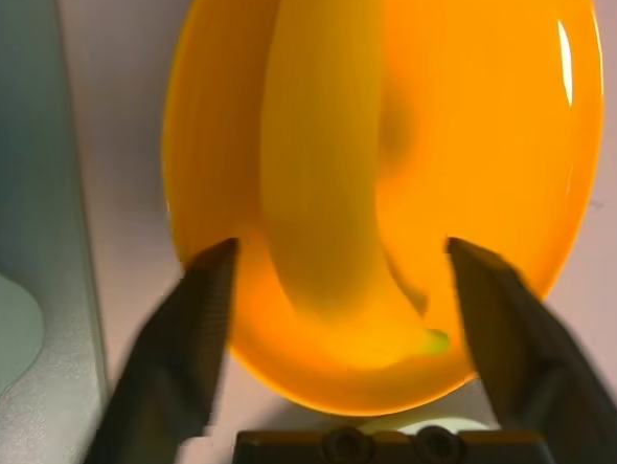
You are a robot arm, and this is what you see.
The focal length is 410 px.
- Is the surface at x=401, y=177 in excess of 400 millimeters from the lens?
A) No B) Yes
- A
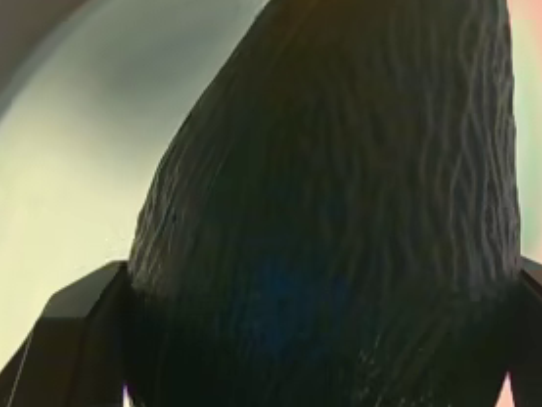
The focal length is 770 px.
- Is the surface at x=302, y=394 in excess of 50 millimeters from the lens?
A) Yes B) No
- A
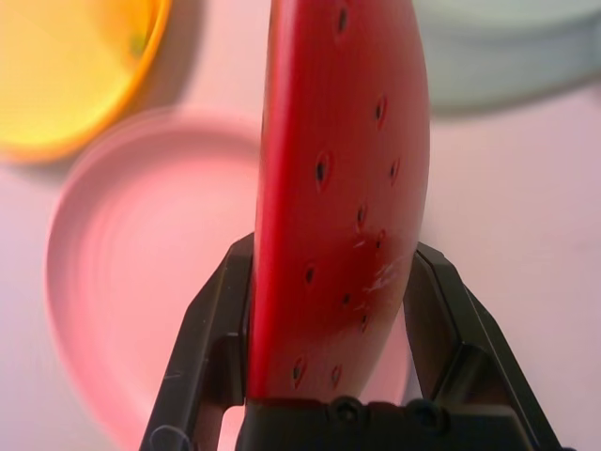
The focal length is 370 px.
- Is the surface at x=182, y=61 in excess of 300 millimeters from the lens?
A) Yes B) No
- B
